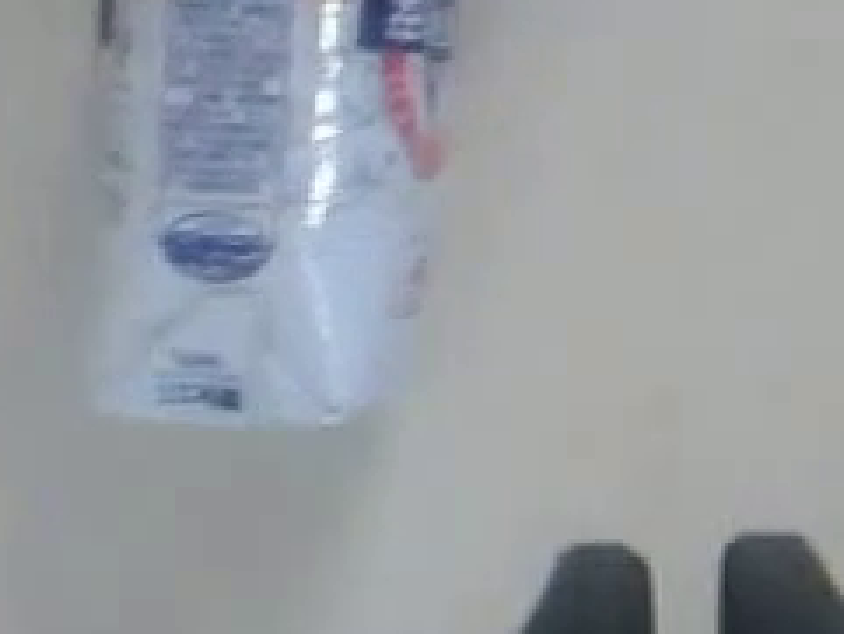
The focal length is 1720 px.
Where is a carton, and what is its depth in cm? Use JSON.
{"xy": [264, 64], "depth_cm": 24.9}
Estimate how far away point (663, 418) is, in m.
0.307
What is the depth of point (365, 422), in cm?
30.9
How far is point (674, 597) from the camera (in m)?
0.311
